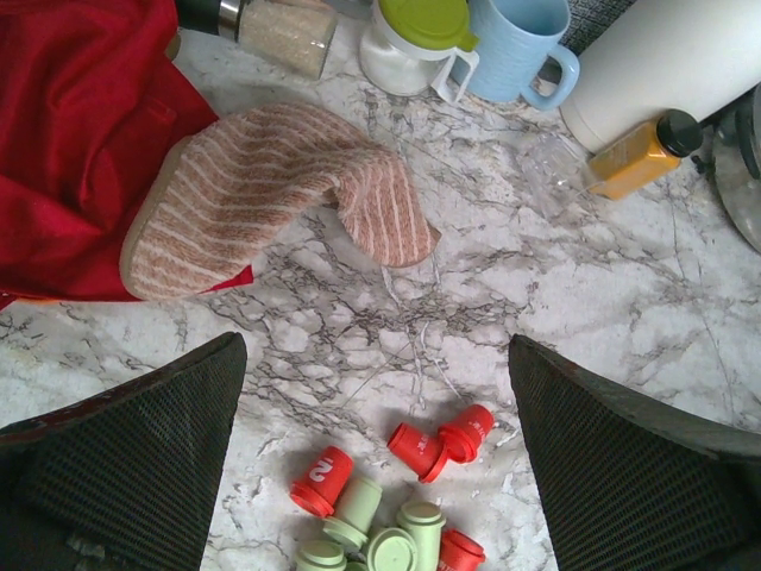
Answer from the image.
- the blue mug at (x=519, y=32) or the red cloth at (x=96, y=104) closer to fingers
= red cloth
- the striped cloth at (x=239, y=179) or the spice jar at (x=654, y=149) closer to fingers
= striped cloth
